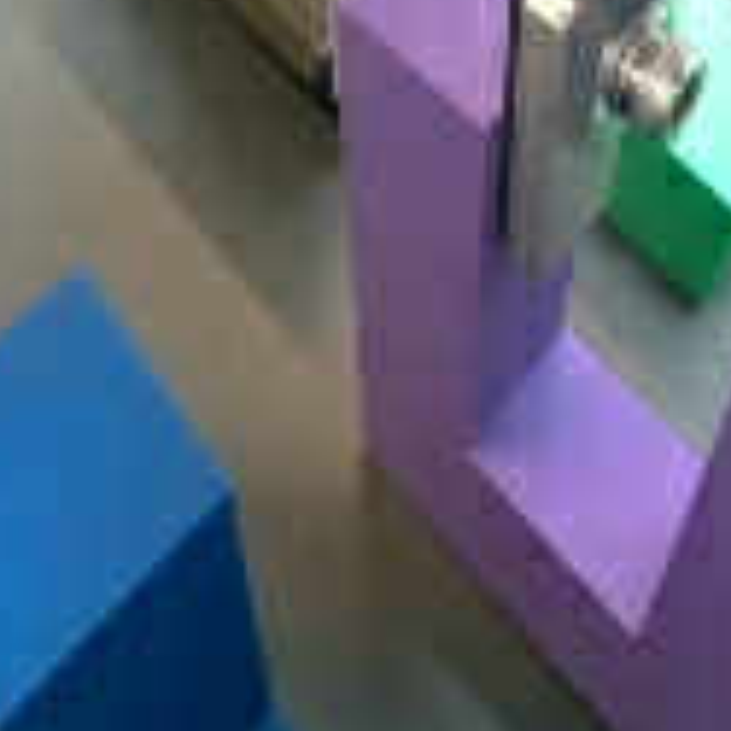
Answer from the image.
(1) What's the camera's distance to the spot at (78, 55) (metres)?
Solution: 0.263m
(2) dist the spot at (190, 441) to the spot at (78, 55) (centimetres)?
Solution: 18.6cm
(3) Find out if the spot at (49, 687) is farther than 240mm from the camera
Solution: nope
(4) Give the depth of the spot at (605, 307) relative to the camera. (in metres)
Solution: 0.231m
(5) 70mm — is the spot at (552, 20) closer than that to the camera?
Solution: nope
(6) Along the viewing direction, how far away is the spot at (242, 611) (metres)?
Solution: 0.123m
